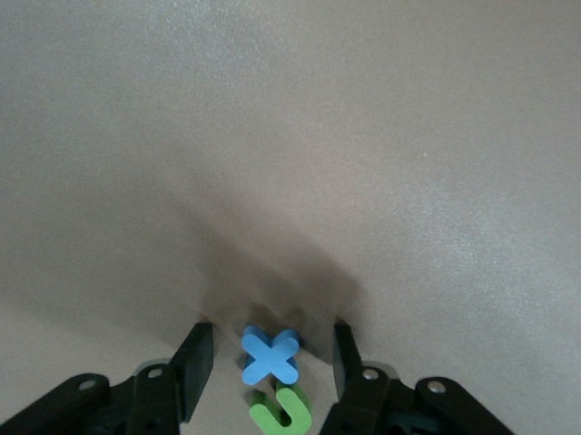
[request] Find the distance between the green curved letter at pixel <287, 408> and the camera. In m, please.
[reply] 0.152 m, roughly.
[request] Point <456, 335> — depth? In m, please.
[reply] Somewhere near 0.151 m.
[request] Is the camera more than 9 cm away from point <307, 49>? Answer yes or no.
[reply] Yes
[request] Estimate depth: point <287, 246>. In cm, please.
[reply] The camera is 14.6 cm from point <287, 246>.
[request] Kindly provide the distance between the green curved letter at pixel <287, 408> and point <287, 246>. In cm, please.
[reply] It comes to 7.1 cm.
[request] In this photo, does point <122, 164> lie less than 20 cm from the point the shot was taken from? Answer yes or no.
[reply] Yes
